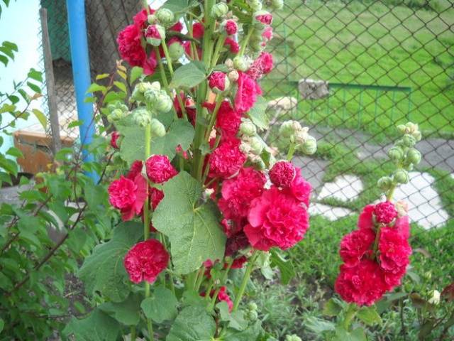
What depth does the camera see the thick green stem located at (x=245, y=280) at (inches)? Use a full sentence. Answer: From the viewpoint of this photo, the thick green stem located at (x=245, y=280) is 57.8 inches away.
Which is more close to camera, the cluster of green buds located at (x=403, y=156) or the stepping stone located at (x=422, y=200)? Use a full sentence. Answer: Between the cluster of green buds located at (x=403, y=156) and the stepping stone located at (x=422, y=200), the lens is nearest to the cluster of green buds.
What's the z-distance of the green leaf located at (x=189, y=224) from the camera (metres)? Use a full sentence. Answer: The green leaf located at (x=189, y=224) is at a depth of 1.334 metres.
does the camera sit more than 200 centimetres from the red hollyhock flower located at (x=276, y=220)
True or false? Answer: False.
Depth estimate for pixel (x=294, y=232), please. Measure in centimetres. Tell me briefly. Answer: The range from the camera to pixel (x=294, y=232) is 130.6 centimetres.
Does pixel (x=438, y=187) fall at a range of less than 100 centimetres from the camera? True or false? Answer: False.
